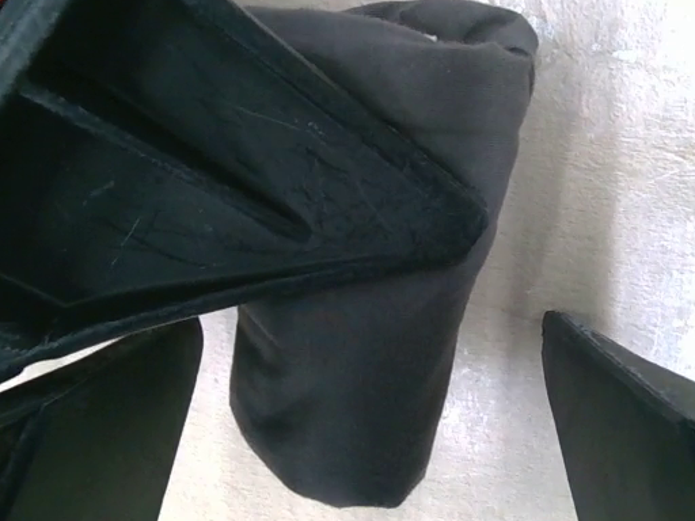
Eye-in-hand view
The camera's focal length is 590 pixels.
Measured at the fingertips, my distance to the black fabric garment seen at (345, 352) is 1.3 inches.
